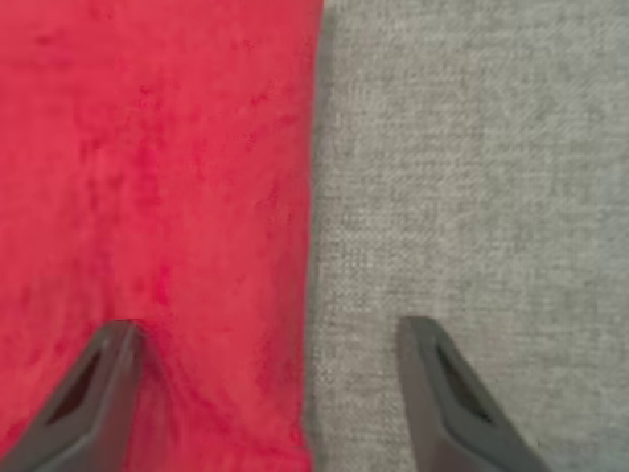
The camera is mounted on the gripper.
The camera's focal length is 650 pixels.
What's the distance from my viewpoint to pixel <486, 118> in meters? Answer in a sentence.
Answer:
The depth is 0.114 m.
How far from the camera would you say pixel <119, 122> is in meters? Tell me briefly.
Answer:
Approximately 0.122 m.
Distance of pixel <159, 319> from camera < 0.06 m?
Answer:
No
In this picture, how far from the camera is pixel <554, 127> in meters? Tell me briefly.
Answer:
Close to 0.112 m.
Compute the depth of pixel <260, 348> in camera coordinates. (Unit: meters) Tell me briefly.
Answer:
About 0.103 m.
